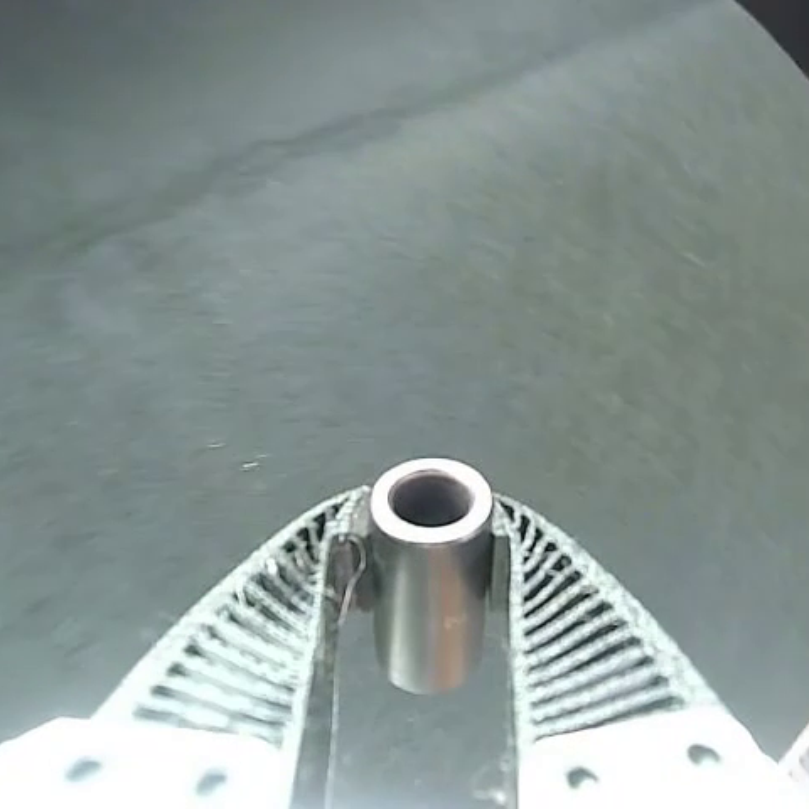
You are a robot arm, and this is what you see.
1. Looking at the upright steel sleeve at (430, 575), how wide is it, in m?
approximately 0.021 metres
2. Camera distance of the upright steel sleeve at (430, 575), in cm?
approximately 12.1 centimetres
